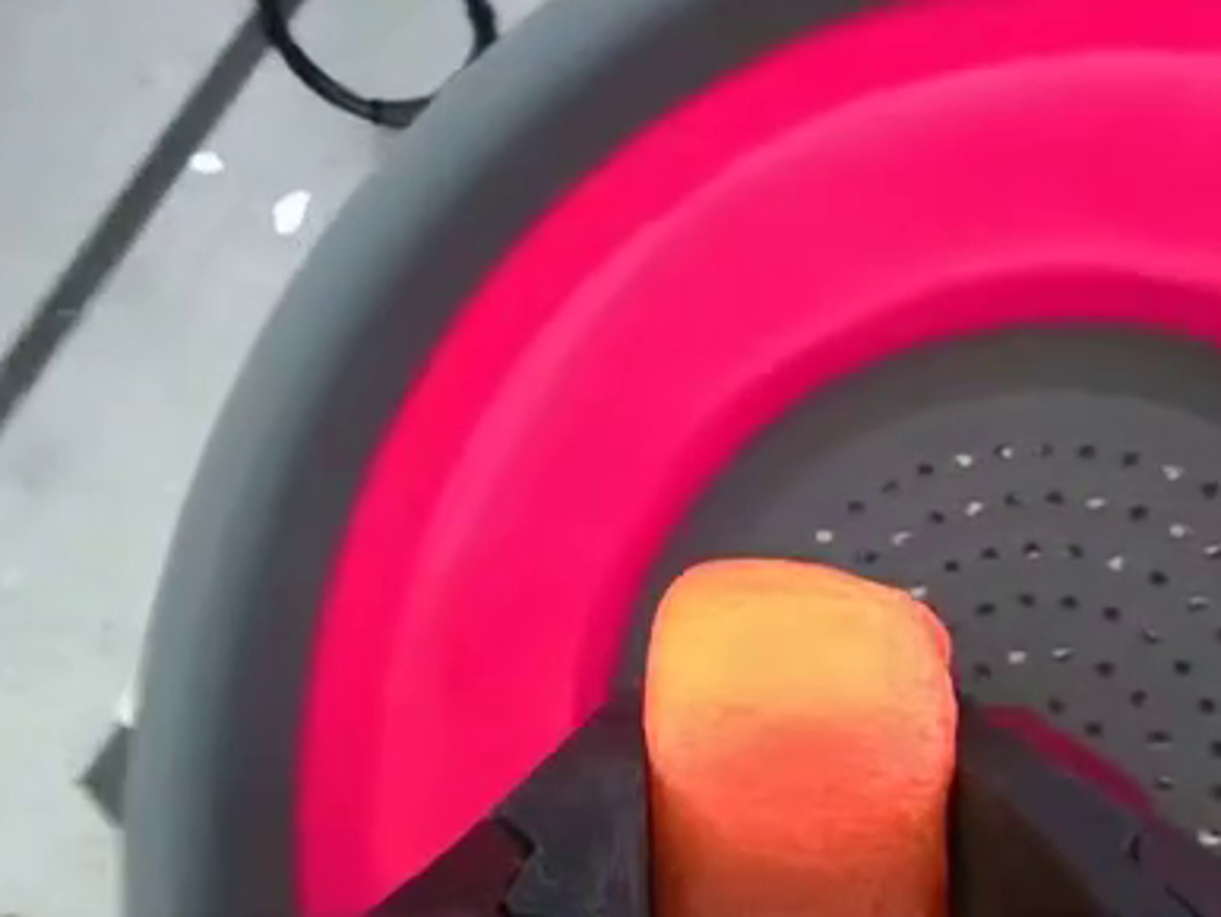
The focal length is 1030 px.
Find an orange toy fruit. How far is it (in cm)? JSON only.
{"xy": [798, 716], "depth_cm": 8.5}
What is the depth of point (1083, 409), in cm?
16.9
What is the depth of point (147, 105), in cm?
151.9
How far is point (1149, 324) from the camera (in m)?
0.152
